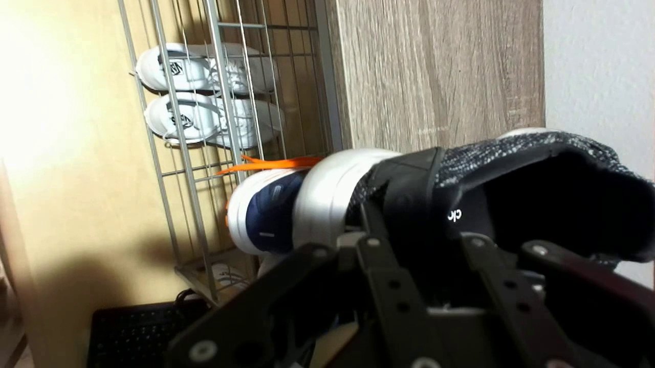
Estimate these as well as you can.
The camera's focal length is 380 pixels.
The depth of the wood-grain top board at (430, 67) is 30.0 centimetres.
The wood-grain top board at (430, 67) and pixel (140, 22) are 66.9 centimetres apart.
In camera coordinates, pixel (596, 264) has a depth of 11.2 centimetres.
Along the camera's viewing axis, pixel (591, 126) is 70.7 centimetres out.
